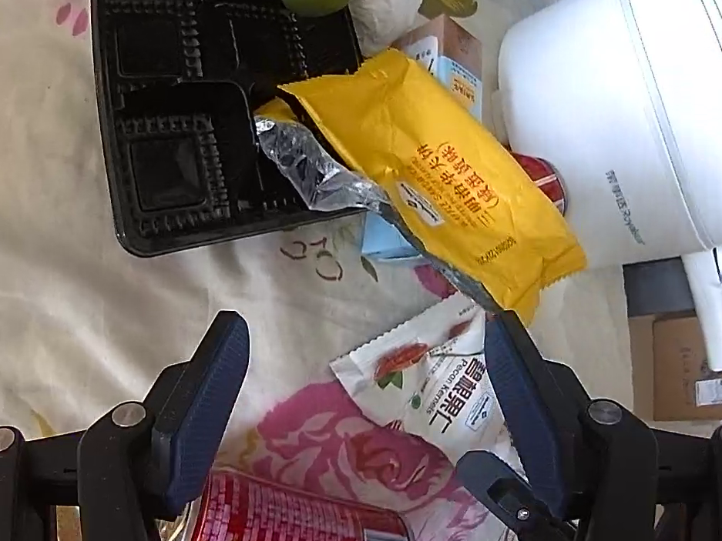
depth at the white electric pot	23.8cm
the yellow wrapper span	11.0cm
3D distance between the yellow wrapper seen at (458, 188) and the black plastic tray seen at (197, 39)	12.4cm
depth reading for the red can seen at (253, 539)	11.9cm
